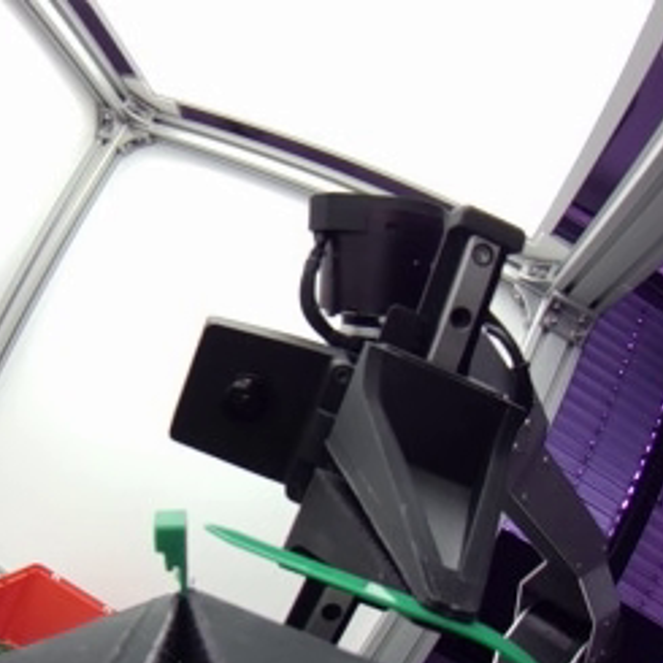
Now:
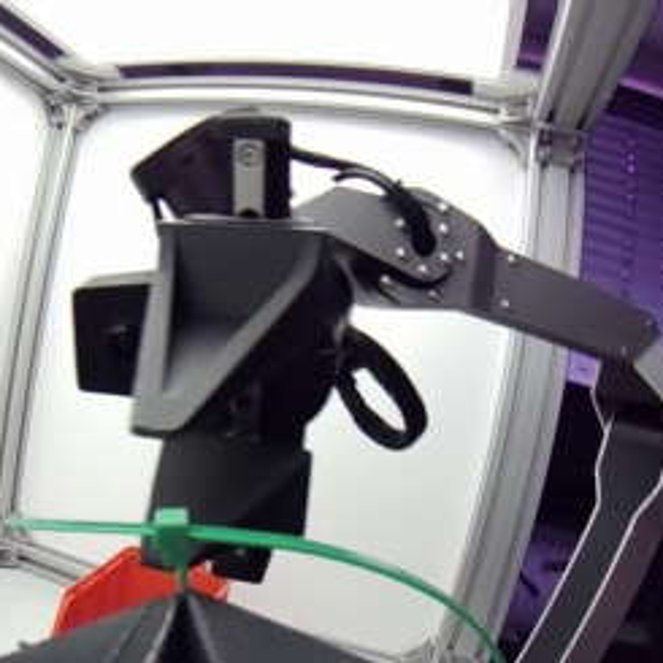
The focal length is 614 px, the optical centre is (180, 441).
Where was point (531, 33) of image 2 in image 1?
[579, 205]
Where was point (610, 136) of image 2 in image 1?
[623, 311]
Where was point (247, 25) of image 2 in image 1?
[313, 110]
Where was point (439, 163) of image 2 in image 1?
hidden
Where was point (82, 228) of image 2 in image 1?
[91, 247]
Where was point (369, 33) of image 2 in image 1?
[424, 157]
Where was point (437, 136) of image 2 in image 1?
hidden
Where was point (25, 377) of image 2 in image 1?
out of view
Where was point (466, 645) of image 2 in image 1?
out of view
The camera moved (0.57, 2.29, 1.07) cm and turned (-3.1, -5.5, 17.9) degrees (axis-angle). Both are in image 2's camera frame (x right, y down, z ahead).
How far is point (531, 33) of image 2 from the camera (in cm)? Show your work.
In image 1: (579, 205)
Lens distortion: too large to triangulate
Estimated depth ~ 155.2 cm
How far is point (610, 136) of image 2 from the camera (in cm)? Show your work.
In image 1: (623, 311)
Lens distortion: too large to triangulate
Estimated depth ~ 196.4 cm
